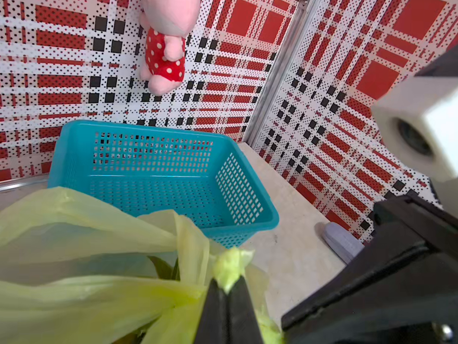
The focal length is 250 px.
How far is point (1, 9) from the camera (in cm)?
33.3
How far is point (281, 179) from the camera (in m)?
0.748
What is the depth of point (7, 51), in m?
0.365
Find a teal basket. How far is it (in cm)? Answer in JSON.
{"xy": [148, 169], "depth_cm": 56.2}
